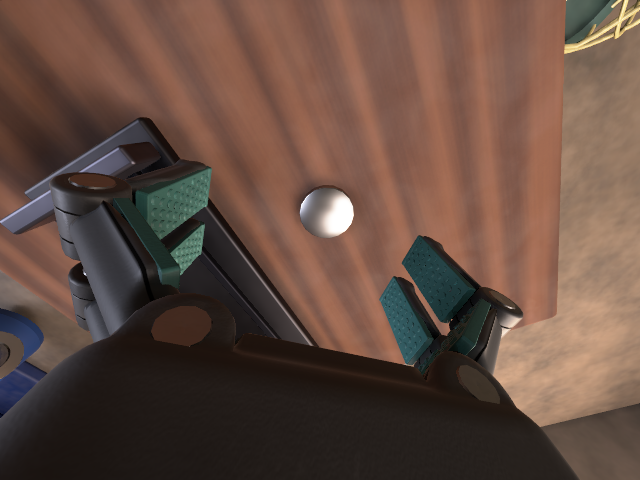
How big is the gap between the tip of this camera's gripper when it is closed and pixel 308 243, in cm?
12.5

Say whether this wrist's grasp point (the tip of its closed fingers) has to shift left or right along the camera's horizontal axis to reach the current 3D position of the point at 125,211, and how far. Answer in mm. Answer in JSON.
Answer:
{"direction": "left", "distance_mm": 43}

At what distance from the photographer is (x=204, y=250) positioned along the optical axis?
23.1 centimetres

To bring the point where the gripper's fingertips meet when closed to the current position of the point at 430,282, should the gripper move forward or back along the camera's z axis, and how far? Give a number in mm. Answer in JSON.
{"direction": "back", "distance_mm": 20}

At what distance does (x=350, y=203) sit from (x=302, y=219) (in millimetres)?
51

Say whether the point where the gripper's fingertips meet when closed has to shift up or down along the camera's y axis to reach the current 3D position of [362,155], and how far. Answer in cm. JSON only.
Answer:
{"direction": "up", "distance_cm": 8.1}

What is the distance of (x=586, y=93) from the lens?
0.825 m

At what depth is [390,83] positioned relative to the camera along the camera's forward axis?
187 mm

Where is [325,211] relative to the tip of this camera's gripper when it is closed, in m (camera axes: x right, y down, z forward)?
(0.012, -0.030, 0.094)

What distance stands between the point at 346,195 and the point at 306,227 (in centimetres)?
5.2

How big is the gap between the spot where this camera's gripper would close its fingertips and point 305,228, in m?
0.109

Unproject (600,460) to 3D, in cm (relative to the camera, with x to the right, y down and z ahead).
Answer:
(215.5, 169.4, 174.6)

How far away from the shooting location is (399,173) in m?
0.221

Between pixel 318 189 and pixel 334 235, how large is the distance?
5.2 cm

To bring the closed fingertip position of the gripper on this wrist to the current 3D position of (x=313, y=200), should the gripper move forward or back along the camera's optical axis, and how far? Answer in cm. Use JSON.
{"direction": "forward", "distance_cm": 9.1}

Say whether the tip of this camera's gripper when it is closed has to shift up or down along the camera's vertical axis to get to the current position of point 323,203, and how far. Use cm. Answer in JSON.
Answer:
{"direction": "up", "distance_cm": 3.7}

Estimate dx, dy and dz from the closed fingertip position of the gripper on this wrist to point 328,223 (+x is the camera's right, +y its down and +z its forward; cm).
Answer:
(1.5, -1.9, 10.0)

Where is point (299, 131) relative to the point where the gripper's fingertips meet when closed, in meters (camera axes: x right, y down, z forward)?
(-0.012, -0.098, 0.072)

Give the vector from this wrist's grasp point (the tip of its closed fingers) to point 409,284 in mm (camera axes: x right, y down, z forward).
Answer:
(60, 25, 7)

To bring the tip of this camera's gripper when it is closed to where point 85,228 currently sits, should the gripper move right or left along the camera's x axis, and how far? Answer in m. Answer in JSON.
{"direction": "left", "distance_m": 0.050}
